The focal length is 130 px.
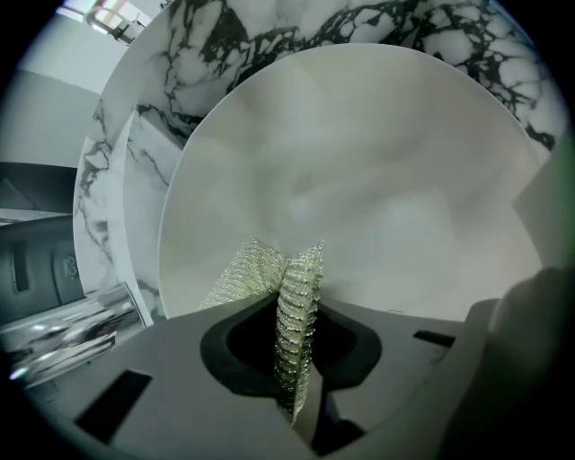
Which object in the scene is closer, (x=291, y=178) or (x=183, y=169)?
(x=183, y=169)

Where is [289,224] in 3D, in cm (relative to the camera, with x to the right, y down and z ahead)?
(0.4, -0.3, 14.7)

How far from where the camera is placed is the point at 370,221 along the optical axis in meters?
0.123

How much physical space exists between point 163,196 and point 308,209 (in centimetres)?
14.0

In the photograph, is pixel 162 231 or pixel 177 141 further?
pixel 177 141

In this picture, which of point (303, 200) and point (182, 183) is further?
point (303, 200)

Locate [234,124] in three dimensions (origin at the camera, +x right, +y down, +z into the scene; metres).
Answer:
(-0.049, -0.100, 0.109)

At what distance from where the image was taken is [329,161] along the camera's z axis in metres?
0.129

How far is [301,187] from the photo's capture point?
5.50 inches

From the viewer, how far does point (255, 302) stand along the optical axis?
0.264 ft

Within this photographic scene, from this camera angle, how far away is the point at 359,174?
4.86 inches

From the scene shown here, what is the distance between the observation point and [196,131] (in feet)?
0.302

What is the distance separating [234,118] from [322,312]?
172 mm

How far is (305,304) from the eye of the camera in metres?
0.077

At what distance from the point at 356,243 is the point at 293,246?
0.065 metres

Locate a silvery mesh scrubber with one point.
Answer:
(292, 288)

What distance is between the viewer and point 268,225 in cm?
14.9

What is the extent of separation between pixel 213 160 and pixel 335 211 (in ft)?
0.426
